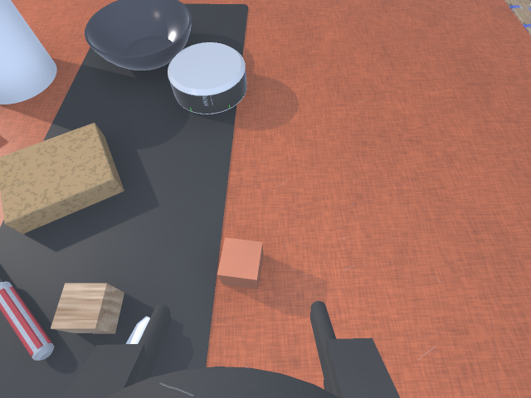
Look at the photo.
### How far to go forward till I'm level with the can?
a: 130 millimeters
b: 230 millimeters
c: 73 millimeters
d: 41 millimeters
b

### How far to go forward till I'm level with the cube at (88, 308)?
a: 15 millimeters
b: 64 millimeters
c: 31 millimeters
b

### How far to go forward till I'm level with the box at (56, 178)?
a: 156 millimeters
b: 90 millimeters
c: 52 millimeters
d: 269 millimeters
a

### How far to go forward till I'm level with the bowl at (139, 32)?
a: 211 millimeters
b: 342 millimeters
b

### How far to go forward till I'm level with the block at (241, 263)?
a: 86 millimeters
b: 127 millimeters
a

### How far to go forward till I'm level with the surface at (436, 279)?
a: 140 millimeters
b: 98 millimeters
b

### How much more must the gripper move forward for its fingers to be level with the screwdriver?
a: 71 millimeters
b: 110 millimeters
a

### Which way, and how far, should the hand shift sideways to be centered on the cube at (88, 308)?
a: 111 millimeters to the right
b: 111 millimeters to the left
b

